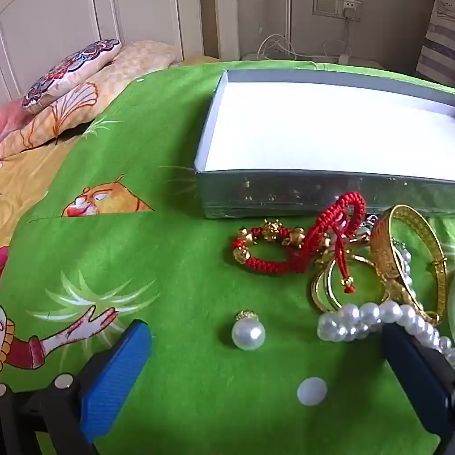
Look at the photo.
Width-wise, the pearl @ (248, 331) comes in at 0.013 m.
The estimated depth of the shallow grey box from the camera is 0.131 m.
